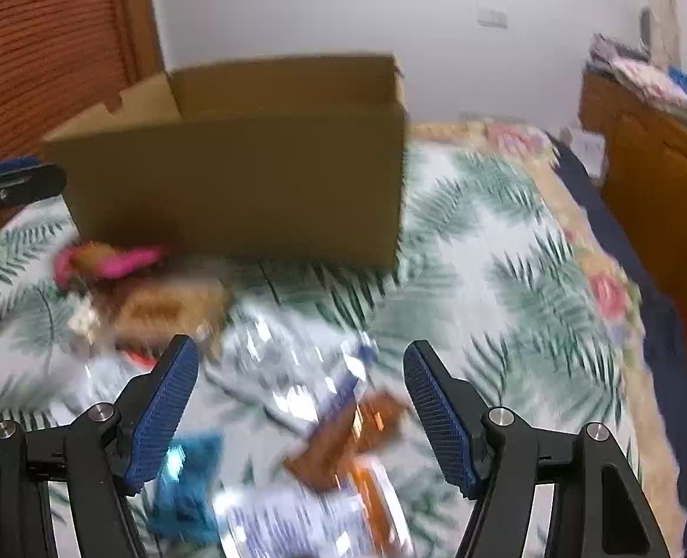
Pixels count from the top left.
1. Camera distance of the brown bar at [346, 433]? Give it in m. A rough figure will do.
0.16 m
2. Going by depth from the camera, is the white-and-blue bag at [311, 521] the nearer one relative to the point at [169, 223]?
yes
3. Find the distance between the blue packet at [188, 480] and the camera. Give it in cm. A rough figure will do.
14 cm
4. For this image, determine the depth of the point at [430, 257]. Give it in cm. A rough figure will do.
28 cm
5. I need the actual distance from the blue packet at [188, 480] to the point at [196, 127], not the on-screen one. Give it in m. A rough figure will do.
0.21 m
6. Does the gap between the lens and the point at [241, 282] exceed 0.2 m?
yes
